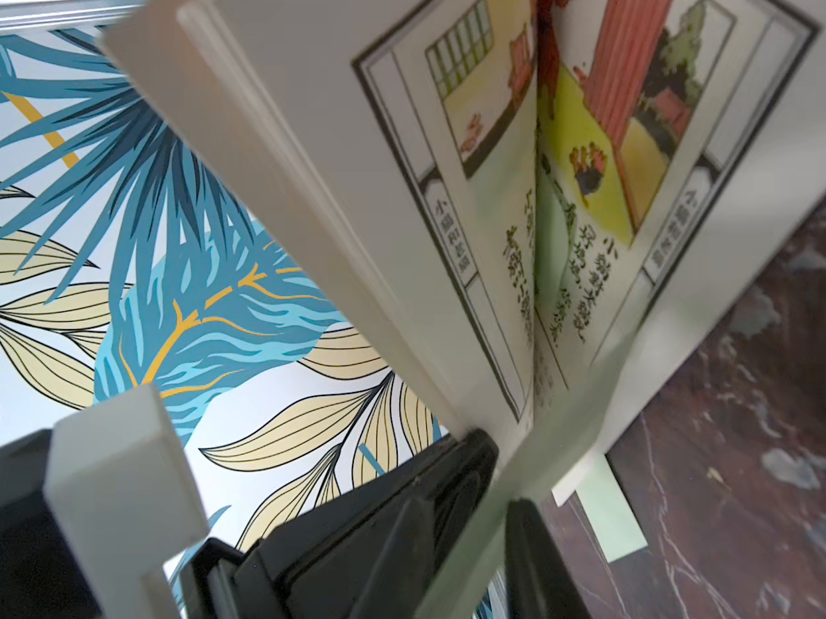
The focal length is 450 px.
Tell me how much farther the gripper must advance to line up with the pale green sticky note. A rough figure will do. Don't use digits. seven centimetres
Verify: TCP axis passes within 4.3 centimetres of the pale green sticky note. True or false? false
